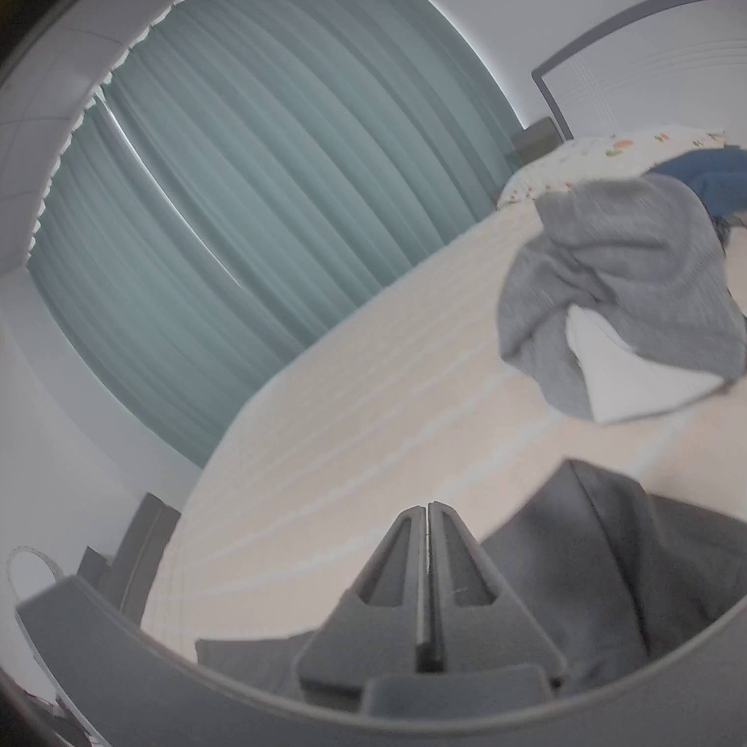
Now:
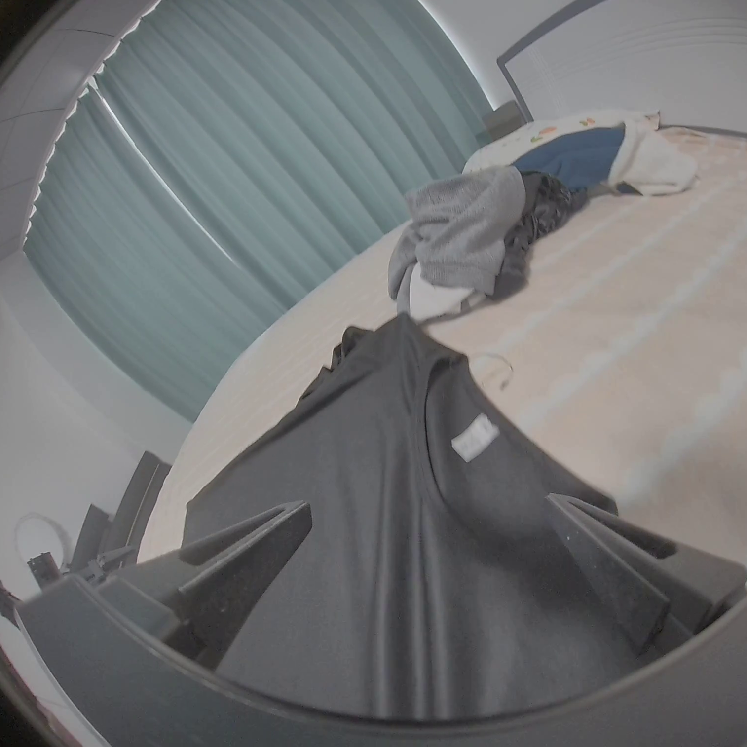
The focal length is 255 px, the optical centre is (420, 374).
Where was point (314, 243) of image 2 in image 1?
[334, 273]
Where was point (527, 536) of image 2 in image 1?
out of view
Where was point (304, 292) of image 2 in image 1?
[324, 328]
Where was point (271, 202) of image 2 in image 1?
[286, 226]
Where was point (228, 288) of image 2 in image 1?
[239, 321]
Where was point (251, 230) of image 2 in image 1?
[264, 258]
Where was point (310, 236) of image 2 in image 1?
[330, 265]
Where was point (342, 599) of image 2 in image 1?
out of view
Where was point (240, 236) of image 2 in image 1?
[252, 264]
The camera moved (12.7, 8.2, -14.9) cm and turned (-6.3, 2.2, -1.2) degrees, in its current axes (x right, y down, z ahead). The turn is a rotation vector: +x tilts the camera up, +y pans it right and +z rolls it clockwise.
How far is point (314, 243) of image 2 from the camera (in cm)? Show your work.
Match in image 1: (334, 273)
Lens distortion: too large to triangulate
Depth by eye ≈ 131.7 cm
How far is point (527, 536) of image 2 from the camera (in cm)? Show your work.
Match in image 1: out of view, so can't triangulate
Depth by eye ≈ 11.8 cm
